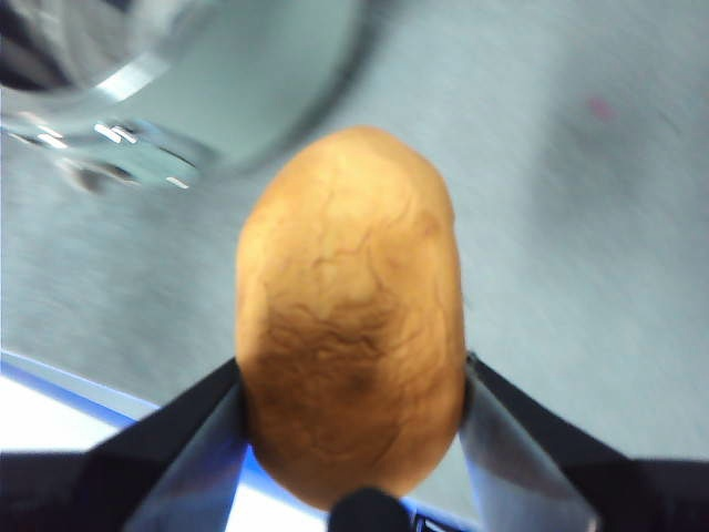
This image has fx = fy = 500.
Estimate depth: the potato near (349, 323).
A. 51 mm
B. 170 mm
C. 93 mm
C
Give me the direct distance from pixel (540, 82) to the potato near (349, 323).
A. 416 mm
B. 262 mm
B
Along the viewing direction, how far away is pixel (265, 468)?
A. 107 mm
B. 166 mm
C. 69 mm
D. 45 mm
A
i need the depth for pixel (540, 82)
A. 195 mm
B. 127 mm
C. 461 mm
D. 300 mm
D
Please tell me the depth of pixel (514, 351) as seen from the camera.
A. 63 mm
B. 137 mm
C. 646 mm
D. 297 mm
D
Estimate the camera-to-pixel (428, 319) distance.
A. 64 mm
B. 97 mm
B
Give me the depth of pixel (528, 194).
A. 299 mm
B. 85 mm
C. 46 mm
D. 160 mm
A
